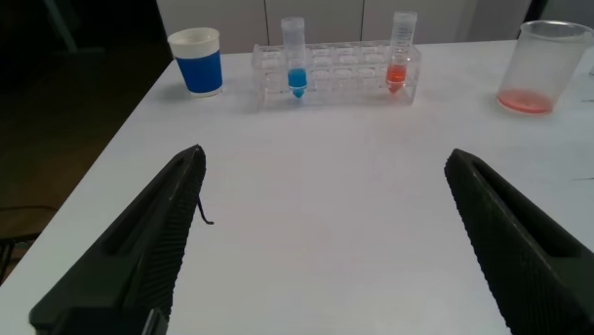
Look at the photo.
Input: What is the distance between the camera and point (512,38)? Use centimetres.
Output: around 119.0 centimetres
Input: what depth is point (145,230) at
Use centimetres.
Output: around 7.8 centimetres
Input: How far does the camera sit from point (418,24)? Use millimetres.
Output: around 1168 millimetres
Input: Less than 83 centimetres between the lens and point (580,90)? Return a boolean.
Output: true
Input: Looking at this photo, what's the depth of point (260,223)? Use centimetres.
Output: around 31.6 centimetres
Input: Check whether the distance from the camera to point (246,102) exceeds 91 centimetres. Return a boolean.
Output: false
